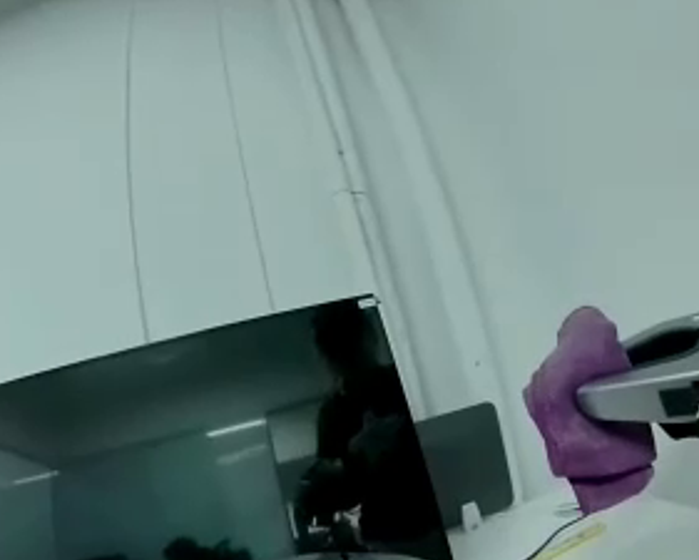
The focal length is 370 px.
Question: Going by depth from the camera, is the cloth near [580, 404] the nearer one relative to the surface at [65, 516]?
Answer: yes

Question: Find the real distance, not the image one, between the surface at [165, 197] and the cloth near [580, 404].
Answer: 39.7 inches

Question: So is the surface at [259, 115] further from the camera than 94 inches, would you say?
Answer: no

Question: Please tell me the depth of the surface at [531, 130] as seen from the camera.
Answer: 34.2 inches

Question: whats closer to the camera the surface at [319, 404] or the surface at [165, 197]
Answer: the surface at [319, 404]

